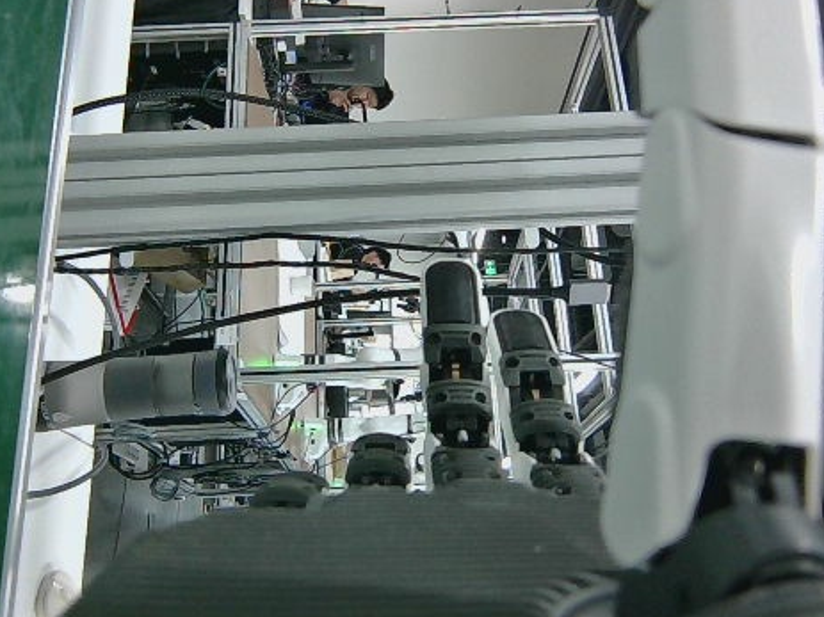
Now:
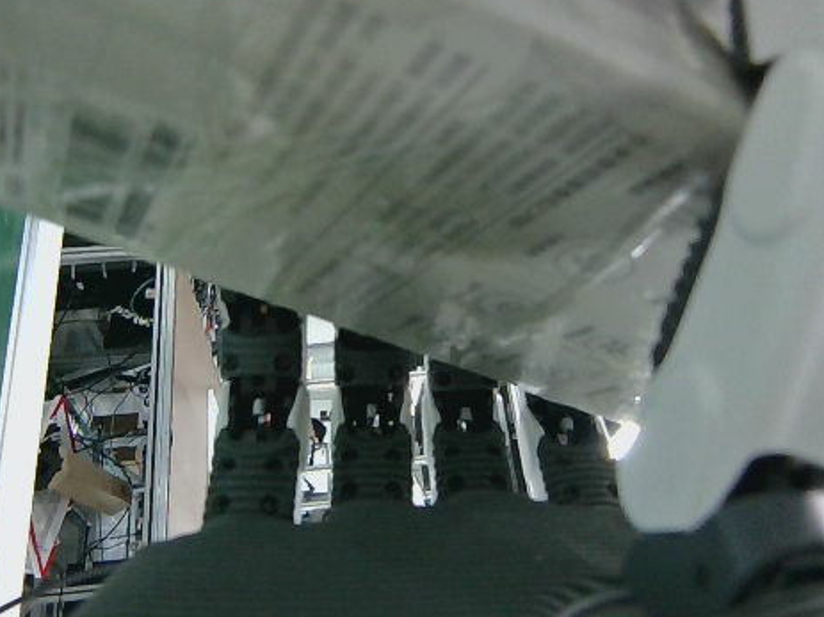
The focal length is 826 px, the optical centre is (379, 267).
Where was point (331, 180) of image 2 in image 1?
out of view
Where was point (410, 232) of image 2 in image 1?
out of view
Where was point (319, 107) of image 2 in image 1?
out of view
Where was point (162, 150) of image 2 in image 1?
out of view
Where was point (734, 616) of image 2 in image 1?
on the gripper
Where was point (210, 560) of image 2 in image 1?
on the gripper
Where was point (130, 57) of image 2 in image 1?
out of view
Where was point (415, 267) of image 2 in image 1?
out of view
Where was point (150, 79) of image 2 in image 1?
out of view
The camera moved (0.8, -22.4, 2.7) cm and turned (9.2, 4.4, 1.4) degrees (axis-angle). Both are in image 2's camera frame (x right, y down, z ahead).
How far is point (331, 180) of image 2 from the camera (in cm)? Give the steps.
Same point in image 1: out of view, so can't triangulate
Depth by eye ≈ 11.9 cm
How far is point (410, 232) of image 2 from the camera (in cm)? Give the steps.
Same point in image 1: out of view, so can't triangulate
Depth by eye ≈ 12.6 cm
